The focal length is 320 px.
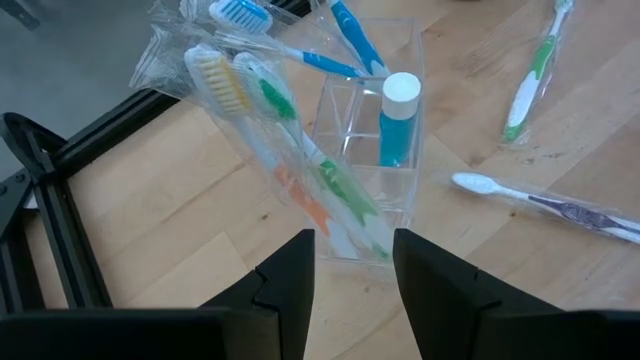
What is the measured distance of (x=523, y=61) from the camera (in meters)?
0.29

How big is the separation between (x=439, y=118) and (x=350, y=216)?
150mm

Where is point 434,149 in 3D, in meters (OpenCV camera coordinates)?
(0.096, -0.029, 0.276)

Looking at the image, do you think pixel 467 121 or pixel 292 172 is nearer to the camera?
pixel 292 172

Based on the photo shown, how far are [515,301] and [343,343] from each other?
0.640ft

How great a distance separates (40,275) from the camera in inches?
11.31

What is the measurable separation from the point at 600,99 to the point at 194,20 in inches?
12.40

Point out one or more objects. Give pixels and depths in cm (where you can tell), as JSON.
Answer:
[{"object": "clear plastic cup", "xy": [370, 150]}, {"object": "upright teal tube", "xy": [397, 126], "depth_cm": 21.3}]

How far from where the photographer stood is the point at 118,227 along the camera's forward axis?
0.30 metres

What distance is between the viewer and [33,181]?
306 mm

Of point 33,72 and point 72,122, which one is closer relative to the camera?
point 72,122

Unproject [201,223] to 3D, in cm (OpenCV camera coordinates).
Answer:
(-10.8, 3.6, 28.8)

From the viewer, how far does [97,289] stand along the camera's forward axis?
0.27m

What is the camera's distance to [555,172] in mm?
251

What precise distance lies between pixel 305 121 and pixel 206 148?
0.332 feet

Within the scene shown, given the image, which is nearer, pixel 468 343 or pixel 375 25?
pixel 468 343

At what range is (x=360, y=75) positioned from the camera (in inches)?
9.37

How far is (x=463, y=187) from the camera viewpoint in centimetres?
24.9
